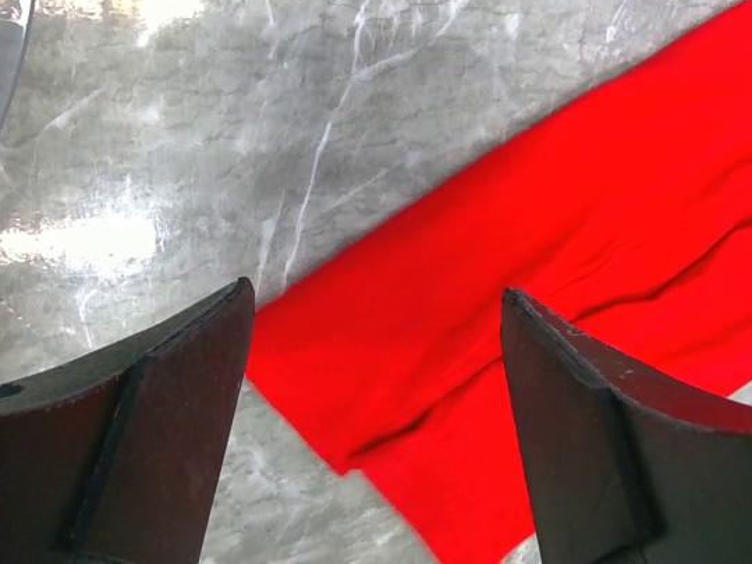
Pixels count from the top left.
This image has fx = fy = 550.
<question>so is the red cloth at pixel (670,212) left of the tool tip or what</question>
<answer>no</answer>
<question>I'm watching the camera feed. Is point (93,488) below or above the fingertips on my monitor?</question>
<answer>Point (93,488) appears below the fingertips in the photo.</answer>
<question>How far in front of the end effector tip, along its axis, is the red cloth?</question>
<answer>Around 12.1 centimetres forward.</answer>
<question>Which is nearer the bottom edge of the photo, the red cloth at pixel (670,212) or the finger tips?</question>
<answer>The finger tips are nearer the bottom of the photo than the red cloth at pixel (670,212).</answer>
